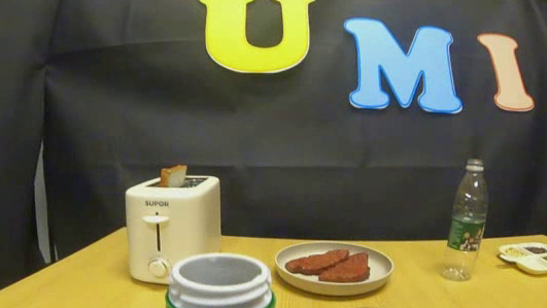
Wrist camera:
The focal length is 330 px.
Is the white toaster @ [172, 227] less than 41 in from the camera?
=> yes
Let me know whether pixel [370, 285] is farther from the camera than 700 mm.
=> no
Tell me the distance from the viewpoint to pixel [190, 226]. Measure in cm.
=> Its depth is about 44.5 cm.
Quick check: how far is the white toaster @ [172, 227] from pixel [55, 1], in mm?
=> About 927 mm apart.
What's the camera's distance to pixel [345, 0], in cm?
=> It's 86.4 cm away.
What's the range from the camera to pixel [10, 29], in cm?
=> 60.2 cm, roughly.
